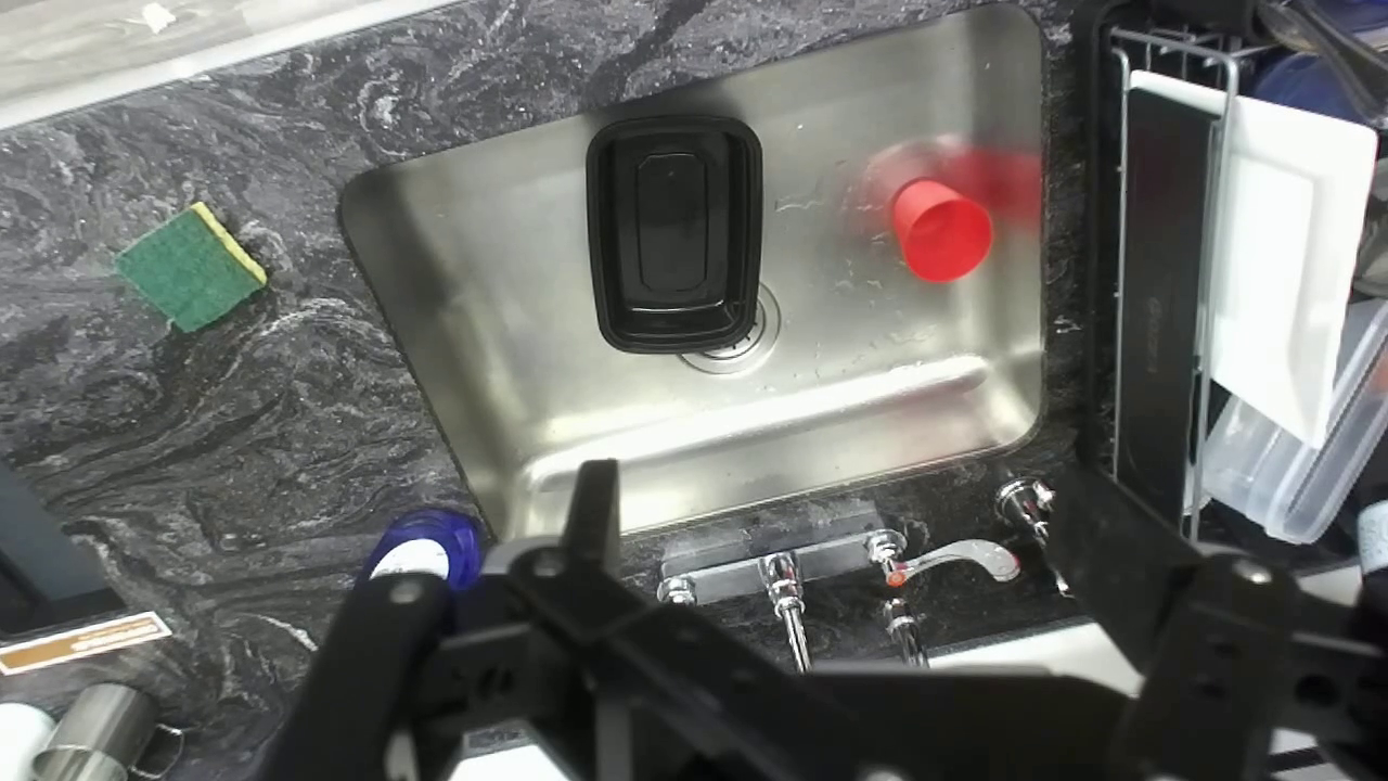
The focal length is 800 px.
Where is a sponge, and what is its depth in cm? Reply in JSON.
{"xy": [190, 270], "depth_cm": 60.4}
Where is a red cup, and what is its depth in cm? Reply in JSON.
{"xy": [943, 229], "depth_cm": 67.5}
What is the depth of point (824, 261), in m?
0.780
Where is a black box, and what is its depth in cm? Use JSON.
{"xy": [675, 234], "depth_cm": 75.6}
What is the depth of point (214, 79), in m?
0.545
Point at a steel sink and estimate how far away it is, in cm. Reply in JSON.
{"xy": [489, 261], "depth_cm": 76.0}
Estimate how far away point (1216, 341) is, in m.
0.513
